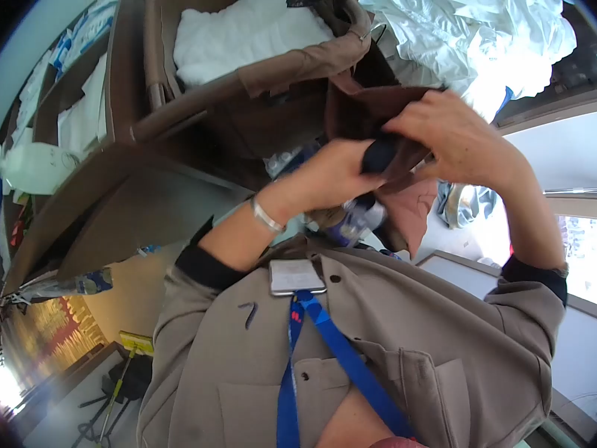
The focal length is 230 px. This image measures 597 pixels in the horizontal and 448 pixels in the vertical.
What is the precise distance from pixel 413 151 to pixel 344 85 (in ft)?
0.354

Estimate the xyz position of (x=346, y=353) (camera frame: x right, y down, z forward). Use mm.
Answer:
(35, 96, 150)

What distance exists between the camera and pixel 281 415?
4.51 inches

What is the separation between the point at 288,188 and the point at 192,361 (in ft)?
0.633

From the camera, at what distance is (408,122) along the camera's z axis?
20.0 centimetres

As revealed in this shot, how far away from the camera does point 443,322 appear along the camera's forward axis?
0.161m

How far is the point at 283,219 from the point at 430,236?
135.2 centimetres

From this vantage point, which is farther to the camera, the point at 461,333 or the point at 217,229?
the point at 217,229

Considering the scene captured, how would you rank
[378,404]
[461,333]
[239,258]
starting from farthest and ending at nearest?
[239,258] → [461,333] → [378,404]

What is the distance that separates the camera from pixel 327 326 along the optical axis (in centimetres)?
17.5

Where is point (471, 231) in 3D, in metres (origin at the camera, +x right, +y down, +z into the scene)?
(1.202, 0.039, 1.269)

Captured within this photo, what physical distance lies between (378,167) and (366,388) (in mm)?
201

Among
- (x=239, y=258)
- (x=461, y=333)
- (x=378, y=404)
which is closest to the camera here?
(x=378, y=404)

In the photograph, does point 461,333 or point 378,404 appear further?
point 461,333

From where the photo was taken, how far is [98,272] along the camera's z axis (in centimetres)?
74.0

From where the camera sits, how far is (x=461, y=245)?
1286 millimetres

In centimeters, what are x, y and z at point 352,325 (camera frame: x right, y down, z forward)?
(4.8, 9.0, 18.6)

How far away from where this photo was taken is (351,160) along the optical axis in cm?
23.2

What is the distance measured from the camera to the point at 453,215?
3.915 ft

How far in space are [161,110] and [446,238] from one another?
1592mm

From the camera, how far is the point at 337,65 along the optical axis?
19.7 centimetres

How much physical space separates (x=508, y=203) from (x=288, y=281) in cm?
24.2
